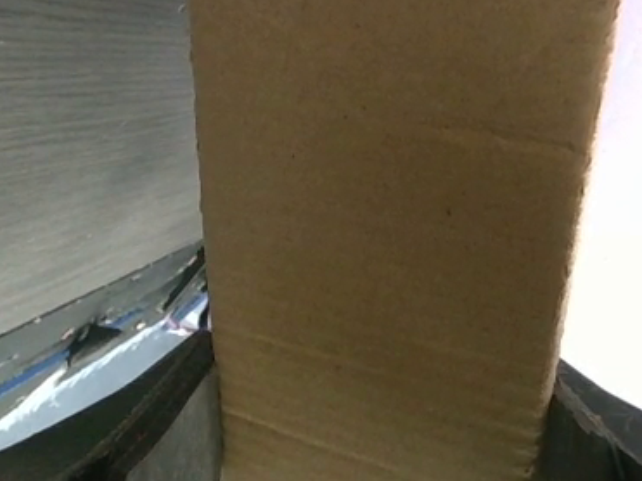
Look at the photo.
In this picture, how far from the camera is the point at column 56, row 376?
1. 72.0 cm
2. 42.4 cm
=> 2.
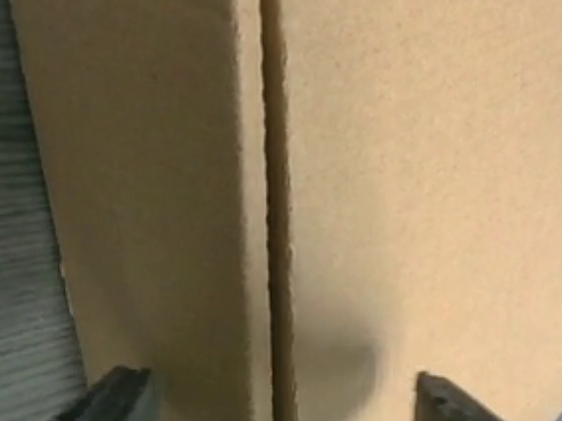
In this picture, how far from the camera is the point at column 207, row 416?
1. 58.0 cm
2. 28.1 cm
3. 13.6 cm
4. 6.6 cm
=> 3.
